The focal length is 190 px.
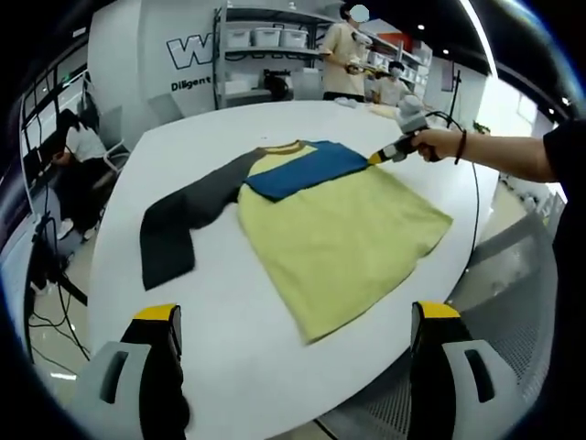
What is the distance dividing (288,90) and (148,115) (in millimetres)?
1528

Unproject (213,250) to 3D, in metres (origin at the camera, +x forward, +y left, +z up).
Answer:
(0.248, 0.115, -0.042)

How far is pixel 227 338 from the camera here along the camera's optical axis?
168mm

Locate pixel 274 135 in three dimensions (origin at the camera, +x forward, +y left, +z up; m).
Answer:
(0.567, 0.073, 0.266)

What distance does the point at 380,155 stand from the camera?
40.0 cm

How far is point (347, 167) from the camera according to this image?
42.4cm

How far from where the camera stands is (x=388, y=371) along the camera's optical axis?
0.143m

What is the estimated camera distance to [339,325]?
18.6cm

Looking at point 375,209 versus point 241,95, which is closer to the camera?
point 375,209

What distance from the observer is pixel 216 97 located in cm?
204.2

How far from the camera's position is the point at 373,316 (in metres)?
0.193

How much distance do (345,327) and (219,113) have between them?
1.027m

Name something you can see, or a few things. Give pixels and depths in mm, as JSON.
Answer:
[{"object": "shirt", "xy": [339, 234], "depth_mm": 281}, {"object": "white desk", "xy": [229, 339], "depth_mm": 167}, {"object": "grey sleeve", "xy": [179, 220], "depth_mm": 270}]

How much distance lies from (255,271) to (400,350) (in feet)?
0.655

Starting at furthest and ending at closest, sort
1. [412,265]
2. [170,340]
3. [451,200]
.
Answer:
[451,200], [412,265], [170,340]

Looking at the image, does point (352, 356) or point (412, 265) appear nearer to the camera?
point (352, 356)

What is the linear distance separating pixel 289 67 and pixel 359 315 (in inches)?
124.73

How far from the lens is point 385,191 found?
373 millimetres
